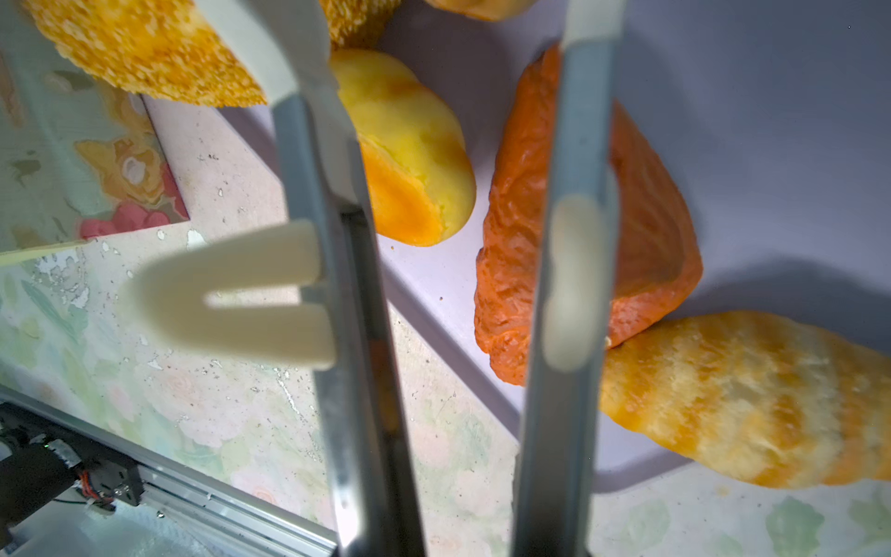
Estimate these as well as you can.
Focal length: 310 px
Question: To keep the red-orange croissant at pixel column 646, row 231 from colliding with the yellow tart shell at pixel column 409, row 144, which sideways direction in the image should it not be moved, right or left?
A) left
B) right
Answer: A

Question: Keeping the yellow tart shell at pixel column 409, row 144 visible while masking the golden croissant at pixel column 747, row 400, from which side of the image should a card slide in: left or right?
A) left
B) right
Answer: B

Question: Which direction, left or right, would you tug the golden croissant at pixel column 747, row 400 to get it nearer the middle of the image?
A) right
B) left
Answer: B

Question: Moving the red-orange croissant at pixel column 646, row 231 the greatest distance sideways to touch a side border, which border, left or right, would it touch?
A) left
B) right
Answer: A

